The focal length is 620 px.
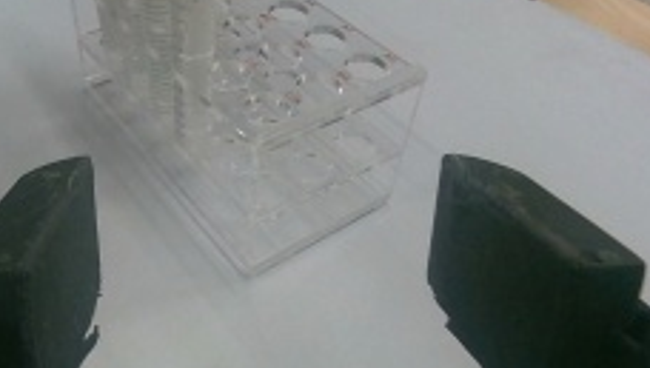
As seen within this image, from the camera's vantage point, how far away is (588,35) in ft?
1.38

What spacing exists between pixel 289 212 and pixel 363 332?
0.209 feet

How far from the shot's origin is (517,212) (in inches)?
3.50

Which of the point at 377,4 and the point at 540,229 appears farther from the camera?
the point at 377,4

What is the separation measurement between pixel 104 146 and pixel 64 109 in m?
0.04

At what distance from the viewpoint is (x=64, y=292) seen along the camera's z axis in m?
0.08

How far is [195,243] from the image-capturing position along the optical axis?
26.0 cm

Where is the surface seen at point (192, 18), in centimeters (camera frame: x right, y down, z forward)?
(-4.9, -6.1, 22.7)

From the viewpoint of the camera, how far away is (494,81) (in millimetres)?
374

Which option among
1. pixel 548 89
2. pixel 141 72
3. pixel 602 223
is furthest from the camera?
pixel 548 89

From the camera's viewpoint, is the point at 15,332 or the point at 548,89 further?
the point at 548,89

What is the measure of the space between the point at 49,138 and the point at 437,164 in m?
0.19

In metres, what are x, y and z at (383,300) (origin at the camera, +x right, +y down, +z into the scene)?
(0.022, 0.047, 0.255)

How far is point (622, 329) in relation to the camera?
0.08m

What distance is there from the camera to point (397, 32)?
39.8 centimetres

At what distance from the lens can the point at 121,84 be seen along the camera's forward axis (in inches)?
11.72

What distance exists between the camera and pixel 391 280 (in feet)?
0.86

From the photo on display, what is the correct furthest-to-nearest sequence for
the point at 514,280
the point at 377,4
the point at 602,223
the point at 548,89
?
the point at 377,4 → the point at 548,89 → the point at 602,223 → the point at 514,280

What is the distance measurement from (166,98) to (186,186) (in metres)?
0.05

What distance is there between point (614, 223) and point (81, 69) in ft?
0.91

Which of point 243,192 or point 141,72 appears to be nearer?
point 243,192

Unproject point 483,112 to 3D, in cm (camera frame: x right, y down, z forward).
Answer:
(8.2, -3.8, 35.1)

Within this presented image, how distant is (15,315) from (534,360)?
6.5 centimetres
